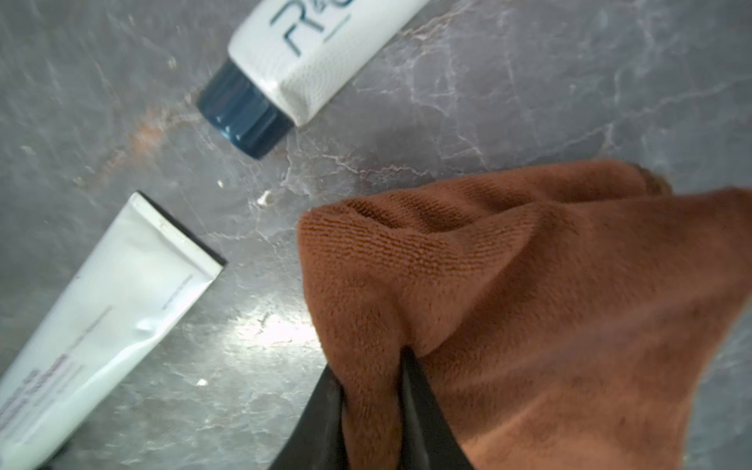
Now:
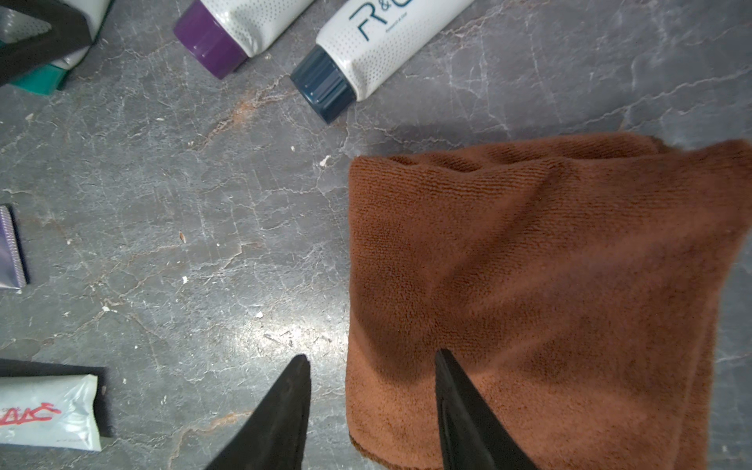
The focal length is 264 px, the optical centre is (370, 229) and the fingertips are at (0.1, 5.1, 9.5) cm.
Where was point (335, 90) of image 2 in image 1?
[262, 121]
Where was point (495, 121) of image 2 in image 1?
[466, 144]
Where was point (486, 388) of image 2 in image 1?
[473, 461]
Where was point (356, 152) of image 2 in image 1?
[302, 186]
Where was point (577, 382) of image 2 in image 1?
[566, 444]
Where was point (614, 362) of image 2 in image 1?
[604, 421]
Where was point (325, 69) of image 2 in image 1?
[244, 95]
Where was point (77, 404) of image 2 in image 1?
out of view
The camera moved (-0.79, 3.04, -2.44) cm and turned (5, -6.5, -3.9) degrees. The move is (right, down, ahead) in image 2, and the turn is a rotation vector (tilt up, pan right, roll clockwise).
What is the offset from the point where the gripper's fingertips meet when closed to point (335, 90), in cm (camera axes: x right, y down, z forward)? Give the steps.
Same point in image 1: (262, 121)
Lens distortion: small
Corrected for the turn = (262, 121) rotated by (-5, 6.5, 3.9) degrees = (305, 145)
Shift in y = 145 - 90 = 55 px
Pixels from centre = 145 - 229 = -84 px
Depth = (focal length * move down - pixels from centre * move ahead) / shift = (264 * 3.04 - (-84) * (-2.44)) / 55 = (802.56 - 204.96) / 55 = 597.6 / 55 = 10.9 cm
Right of the camera: about -1.4 cm
Down from the camera: about -5.4 cm
Offset = (right, down, depth) - fingertips = (-1.4, -5.4, 10.9) - (0.1, 5.1, 9.5) = (-1.5, -10.5, 1.4) cm
Between the fingers? no
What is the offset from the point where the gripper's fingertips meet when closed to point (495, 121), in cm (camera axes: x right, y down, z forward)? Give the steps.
Same point in image 1: (466, 144)
Lens distortion: small
Corrected for the turn = (466, 144) rotated by (-5, 6.5, 3.9) degrees = (504, 173)
Shift in y = 173 - 121 = 52 px
Pixels from centre = 173 - 229 = -56 px
Depth = (focal length * move down - pixels from centre * move ahead) / shift = (264 * 3.04 - (-56) * (-2.44)) / 52 = (802.56 - 136.64) / 52 = 665.92 / 52 = 12.8 cm
Right of the camera: about 6.1 cm
Down from the camera: about -4.9 cm
Offset = (right, down, depth) - fingertips = (6.1, -4.9, 12.8) - (0.1, 5.1, 9.5) = (6.0, -10.0, 3.3) cm
Between the fingers? no
